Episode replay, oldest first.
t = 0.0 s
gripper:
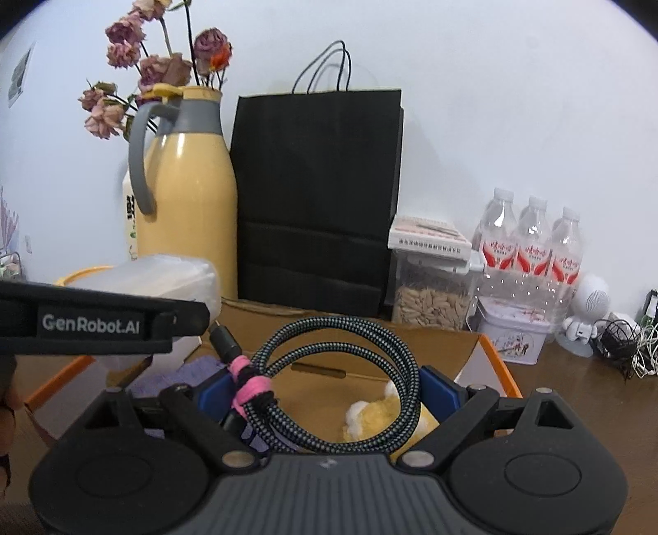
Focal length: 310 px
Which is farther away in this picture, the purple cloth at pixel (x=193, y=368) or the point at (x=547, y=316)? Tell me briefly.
I think the point at (x=547, y=316).
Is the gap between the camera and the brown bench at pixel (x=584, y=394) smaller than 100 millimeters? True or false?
False.
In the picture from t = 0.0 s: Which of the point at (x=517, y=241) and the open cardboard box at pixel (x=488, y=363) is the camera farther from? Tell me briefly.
The point at (x=517, y=241) is further away.
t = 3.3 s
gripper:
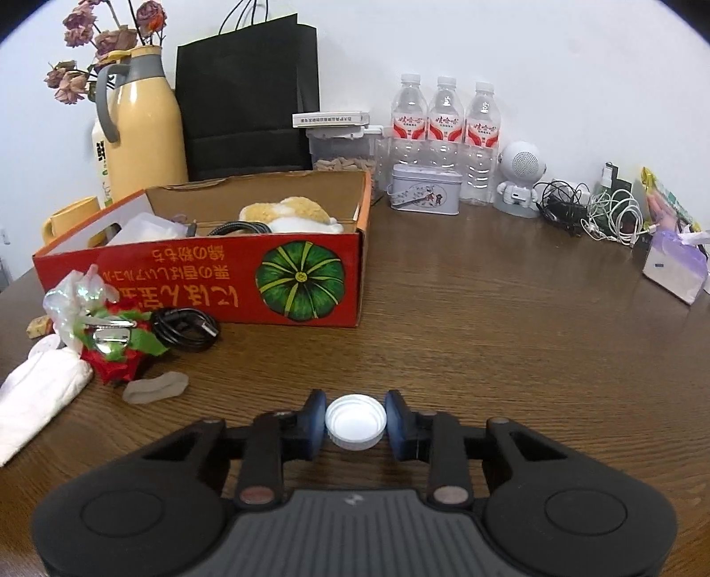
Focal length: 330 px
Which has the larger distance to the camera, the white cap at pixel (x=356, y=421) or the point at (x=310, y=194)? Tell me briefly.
The point at (x=310, y=194) is further.
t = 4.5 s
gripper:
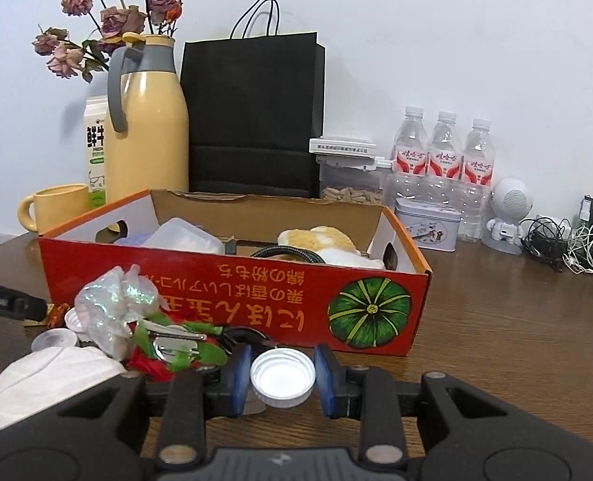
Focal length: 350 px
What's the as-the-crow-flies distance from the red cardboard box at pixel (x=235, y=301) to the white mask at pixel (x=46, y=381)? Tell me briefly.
Around 144 millimeters, point to point.
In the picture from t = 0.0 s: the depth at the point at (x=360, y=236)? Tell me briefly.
Depth: 388 millimeters.
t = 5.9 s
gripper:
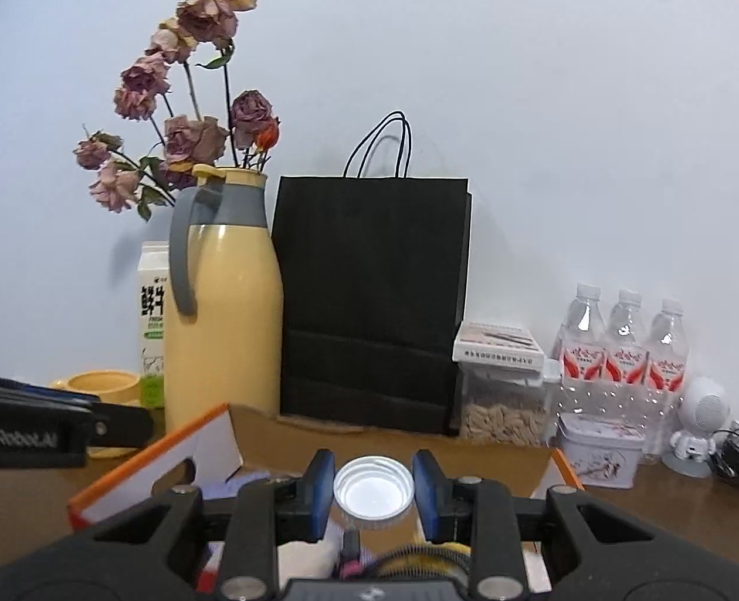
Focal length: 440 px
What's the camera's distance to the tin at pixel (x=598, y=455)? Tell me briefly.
The camera is 422 millimeters from the tin at pixel (x=598, y=455).
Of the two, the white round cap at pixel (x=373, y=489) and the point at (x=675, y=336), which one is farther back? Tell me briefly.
The point at (x=675, y=336), it's more distant.
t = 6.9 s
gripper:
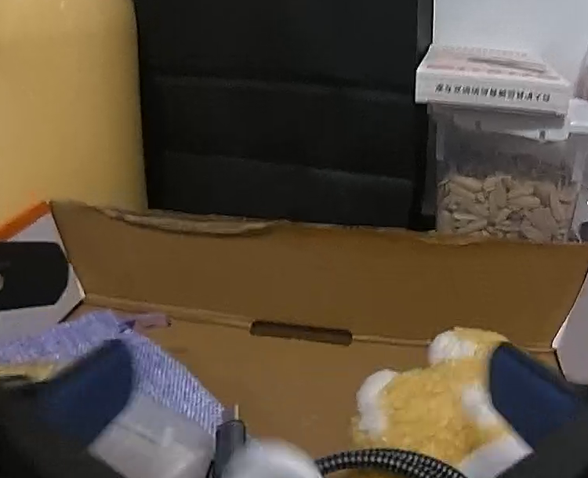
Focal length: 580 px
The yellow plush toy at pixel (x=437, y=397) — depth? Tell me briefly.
197 millimeters.
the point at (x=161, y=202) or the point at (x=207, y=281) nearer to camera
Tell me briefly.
The nearer one is the point at (x=207, y=281).
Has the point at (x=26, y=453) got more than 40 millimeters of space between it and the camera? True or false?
True.
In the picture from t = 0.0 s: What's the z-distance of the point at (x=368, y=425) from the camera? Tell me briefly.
182 millimeters.
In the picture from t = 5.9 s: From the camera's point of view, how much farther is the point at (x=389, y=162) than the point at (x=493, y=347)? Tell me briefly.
Estimated 181 millimeters.
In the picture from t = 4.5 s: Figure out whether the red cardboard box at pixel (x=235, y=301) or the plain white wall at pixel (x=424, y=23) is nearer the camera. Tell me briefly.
The red cardboard box.
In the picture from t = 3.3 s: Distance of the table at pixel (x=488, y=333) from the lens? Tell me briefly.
I'd estimate 227 millimeters.
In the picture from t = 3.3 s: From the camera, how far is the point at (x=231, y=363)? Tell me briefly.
Maybe 199 millimeters.
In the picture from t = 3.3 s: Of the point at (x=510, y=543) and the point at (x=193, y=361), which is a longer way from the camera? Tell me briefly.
It's the point at (x=193, y=361).
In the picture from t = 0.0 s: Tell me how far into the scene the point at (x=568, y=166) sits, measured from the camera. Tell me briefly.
357 millimeters or so.
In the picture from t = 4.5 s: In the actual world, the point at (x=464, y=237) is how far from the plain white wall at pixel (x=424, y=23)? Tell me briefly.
That's roughly 412 millimeters.
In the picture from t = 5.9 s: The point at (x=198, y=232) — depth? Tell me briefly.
Approximately 430 millimeters.
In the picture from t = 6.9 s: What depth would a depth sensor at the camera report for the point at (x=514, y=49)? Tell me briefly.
The point at (x=514, y=49) sits about 461 millimeters away.
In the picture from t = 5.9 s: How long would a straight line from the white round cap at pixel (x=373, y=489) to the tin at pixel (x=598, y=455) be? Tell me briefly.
Around 417 millimeters, point to point.
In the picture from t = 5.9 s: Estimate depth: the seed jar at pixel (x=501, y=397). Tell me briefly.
465 millimeters from the camera.
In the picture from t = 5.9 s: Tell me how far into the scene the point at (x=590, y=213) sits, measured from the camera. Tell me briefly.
540 millimeters.
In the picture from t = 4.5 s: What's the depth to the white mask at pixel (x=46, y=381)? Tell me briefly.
Roughly 163 millimeters.
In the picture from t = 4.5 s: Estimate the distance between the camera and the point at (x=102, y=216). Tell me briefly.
It's 350 millimeters away.
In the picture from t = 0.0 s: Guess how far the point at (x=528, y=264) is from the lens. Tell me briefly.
I'd estimate 390 millimeters.
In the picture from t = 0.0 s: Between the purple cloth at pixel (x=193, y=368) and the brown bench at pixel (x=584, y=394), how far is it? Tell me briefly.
Around 465 millimeters.
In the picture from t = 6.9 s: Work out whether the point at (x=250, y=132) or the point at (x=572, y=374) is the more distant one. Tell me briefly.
I think the point at (x=250, y=132).
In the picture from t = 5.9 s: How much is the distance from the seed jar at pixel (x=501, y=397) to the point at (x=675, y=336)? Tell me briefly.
Close to 266 millimeters.
